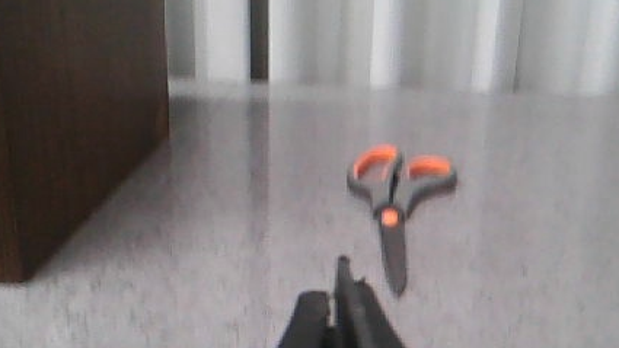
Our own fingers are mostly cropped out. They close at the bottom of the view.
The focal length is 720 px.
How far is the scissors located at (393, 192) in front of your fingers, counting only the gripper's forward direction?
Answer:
34.9 centimetres
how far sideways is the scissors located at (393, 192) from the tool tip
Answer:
4.1 centimetres right
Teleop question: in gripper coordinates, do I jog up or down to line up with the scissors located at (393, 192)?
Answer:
down
